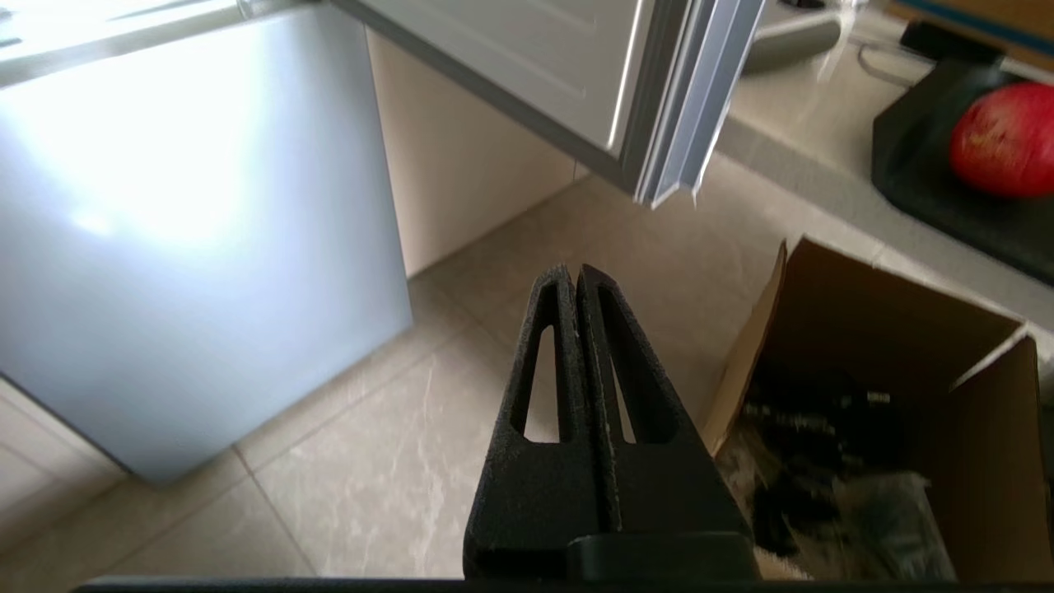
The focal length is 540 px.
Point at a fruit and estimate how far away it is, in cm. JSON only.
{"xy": [1000, 153], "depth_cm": 38.7}
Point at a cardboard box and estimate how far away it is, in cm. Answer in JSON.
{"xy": [846, 318], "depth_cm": 112.2}
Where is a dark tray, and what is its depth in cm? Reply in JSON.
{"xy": [1000, 225], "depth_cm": 39.1}
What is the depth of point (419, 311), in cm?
137.8
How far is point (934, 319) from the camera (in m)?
1.04
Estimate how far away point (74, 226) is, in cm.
66.5
